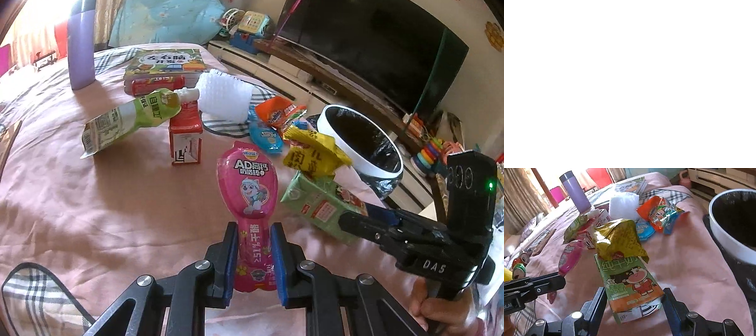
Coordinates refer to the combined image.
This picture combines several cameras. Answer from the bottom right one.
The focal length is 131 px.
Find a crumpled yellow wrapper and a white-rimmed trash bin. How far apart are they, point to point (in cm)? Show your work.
Crumpled yellow wrapper: pixel (618, 238), depth ≈ 12.9 cm
White-rimmed trash bin: pixel (734, 244), depth ≈ 11.0 cm
Offset in the image plane ≈ 12.6 cm
Depth offset = 12.9 − 11.0 = 1.9 cm
Total distance = √(offset in the image plane² + depth offset²) = √(12.6² + 1.9²) = 12.7 cm
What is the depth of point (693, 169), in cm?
100.9
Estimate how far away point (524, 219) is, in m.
1.673
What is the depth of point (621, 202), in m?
0.226
